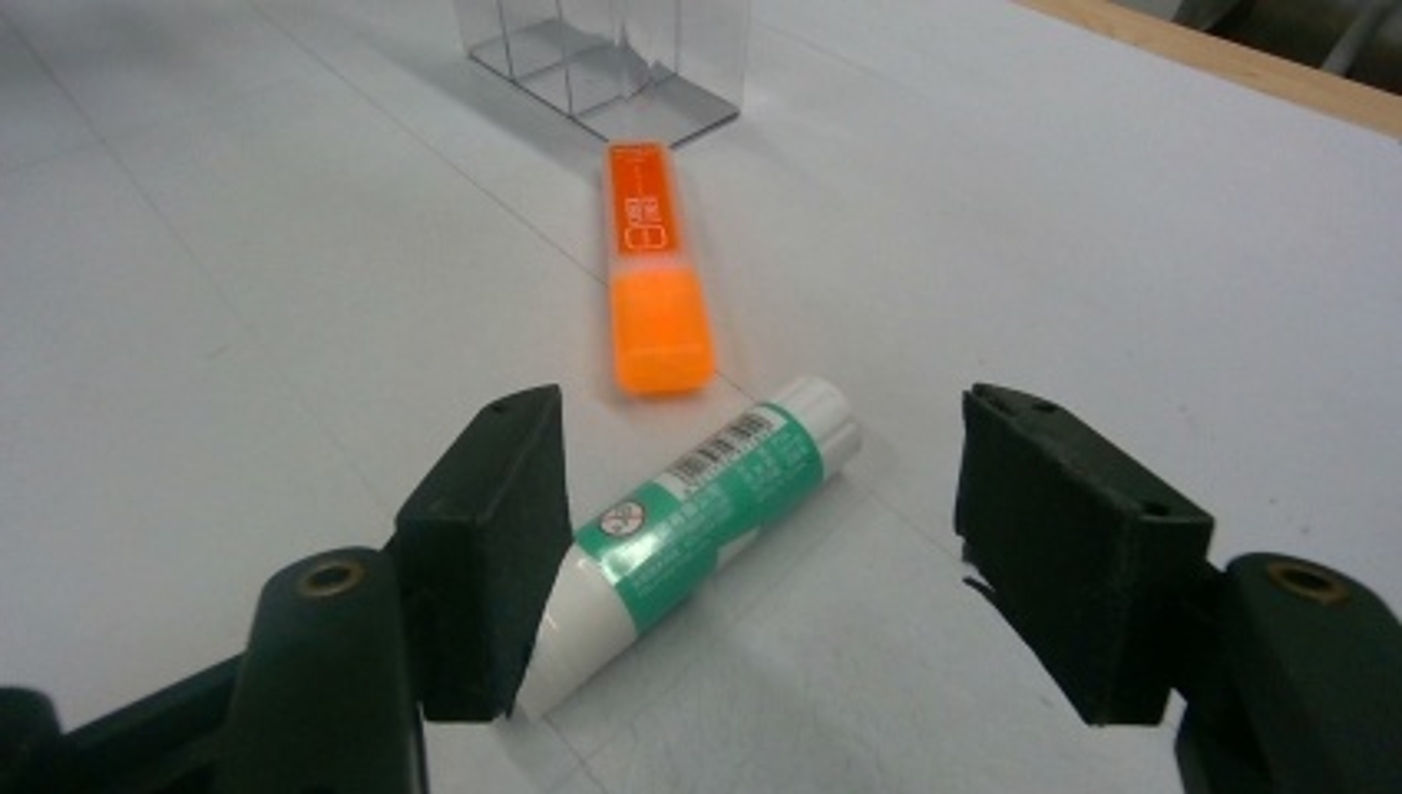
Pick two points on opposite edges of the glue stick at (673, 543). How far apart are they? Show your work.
Actual size ≈ 2.3 cm
Opposite edges: (633, 493), (702, 578)
Apparent size = sqrt((702 - 633)^2 + (578 - 493)^2) = 109 px
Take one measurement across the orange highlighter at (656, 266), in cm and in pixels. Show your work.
Actual size ≈ 2.5 cm
Opposite edges: (608, 270), (694, 264)
Apparent size = sqrt((694 - 608)^2 + (270 - 264)^2) = 86 px
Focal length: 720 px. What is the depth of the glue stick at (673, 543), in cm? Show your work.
Depth = focal length * actual size / apparent size = 720 * 2.3 / 109 = 15.2 cm
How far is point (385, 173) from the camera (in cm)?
26.8
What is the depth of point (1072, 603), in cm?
7.3
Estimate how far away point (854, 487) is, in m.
0.184
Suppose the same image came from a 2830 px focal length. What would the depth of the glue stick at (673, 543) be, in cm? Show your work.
Depth = focal length * actual size / apparent size = 2830 * 2.3 / 109 = 59.7 cm
